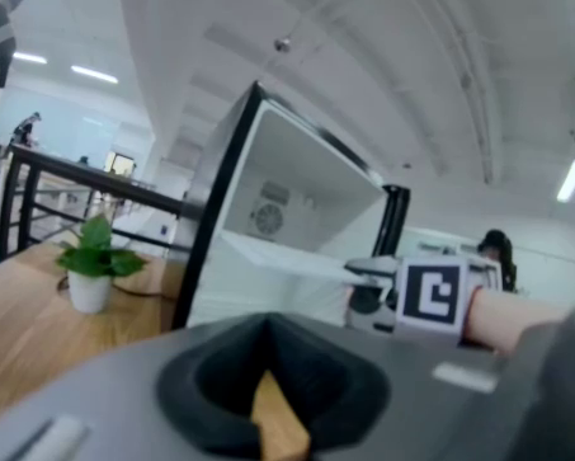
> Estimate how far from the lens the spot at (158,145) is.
Close to 336.5 centimetres.
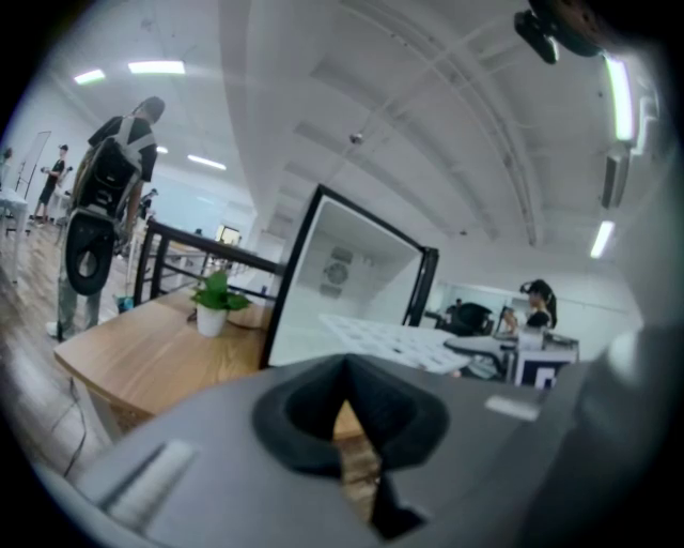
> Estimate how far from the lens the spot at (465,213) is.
Close to 309.4 centimetres.
